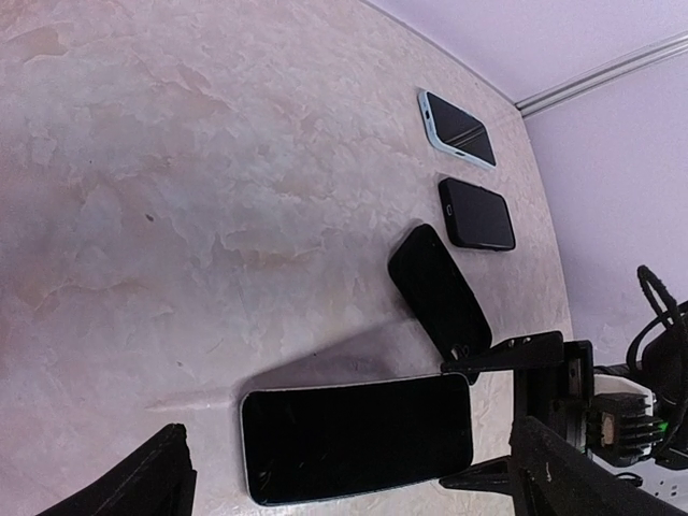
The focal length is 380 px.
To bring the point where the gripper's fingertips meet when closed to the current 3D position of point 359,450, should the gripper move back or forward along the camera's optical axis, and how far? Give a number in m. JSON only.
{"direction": "forward", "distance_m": 0.110}

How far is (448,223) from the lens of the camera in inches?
14.97

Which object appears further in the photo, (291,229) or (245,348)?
(291,229)

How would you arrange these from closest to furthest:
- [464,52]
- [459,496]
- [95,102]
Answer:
[95,102] < [459,496] < [464,52]

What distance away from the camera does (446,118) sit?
1.380 feet

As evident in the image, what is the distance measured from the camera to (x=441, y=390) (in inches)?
8.85

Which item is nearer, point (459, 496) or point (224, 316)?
point (224, 316)

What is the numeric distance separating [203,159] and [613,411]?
0.887 ft

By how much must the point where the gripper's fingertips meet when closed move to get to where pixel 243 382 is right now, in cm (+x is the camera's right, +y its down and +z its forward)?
(-6.0, 2.0, 11.2)

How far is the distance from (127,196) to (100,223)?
0.022 meters

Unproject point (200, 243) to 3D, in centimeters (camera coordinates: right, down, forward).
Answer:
(-8.3, -0.9, 20.8)

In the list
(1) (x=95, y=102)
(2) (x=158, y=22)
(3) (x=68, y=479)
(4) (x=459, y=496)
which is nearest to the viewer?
(3) (x=68, y=479)

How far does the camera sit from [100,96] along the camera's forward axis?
0.589 feet

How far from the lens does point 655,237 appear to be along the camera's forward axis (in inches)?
21.72

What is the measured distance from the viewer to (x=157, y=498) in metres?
0.076

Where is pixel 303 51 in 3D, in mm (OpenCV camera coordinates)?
(-37, -185, 304)

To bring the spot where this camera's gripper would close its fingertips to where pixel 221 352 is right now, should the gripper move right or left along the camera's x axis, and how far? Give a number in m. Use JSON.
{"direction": "left", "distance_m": 0.071}

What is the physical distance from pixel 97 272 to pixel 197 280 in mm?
57

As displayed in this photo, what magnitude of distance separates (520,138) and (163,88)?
63.9 centimetres

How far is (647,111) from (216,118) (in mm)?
785

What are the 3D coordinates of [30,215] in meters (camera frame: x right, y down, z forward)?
(-0.159, -0.022, 0.145)

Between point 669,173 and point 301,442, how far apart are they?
767 millimetres

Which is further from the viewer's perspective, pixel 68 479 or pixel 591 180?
pixel 591 180

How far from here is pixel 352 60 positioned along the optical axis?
0.346 m

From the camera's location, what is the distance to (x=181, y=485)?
8.6 cm

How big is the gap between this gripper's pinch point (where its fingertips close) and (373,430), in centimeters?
12.5

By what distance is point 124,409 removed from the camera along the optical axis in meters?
0.158
